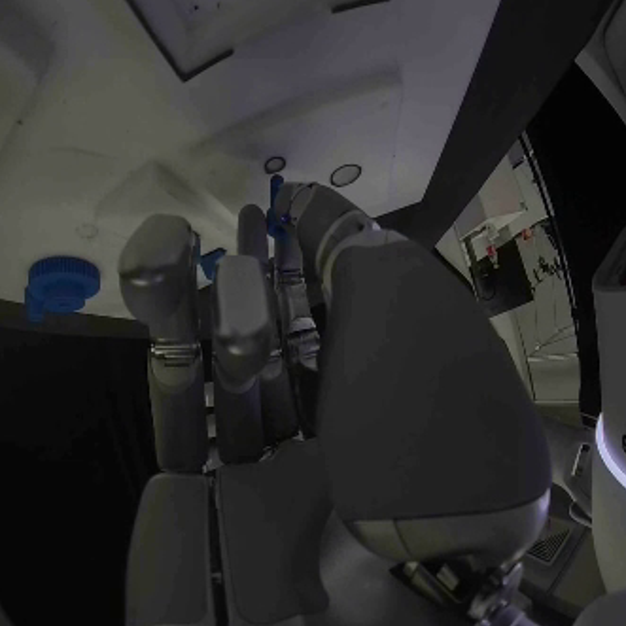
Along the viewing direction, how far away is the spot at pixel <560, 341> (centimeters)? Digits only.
259

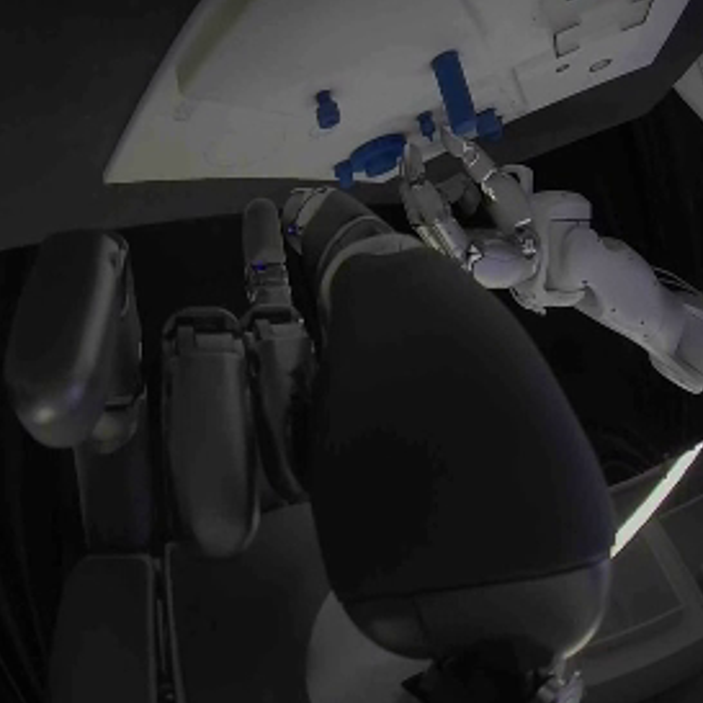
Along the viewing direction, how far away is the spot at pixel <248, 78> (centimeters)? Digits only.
12

